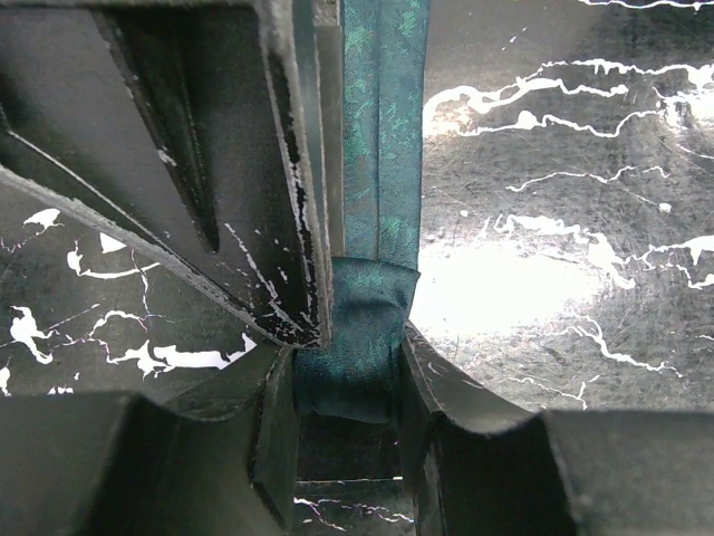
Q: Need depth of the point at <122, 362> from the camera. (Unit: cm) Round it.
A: 15
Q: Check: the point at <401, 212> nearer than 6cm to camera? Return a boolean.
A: False
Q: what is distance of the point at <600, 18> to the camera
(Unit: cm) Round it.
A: 17
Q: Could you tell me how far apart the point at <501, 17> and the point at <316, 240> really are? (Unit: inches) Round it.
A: 6
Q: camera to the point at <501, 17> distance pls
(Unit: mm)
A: 167
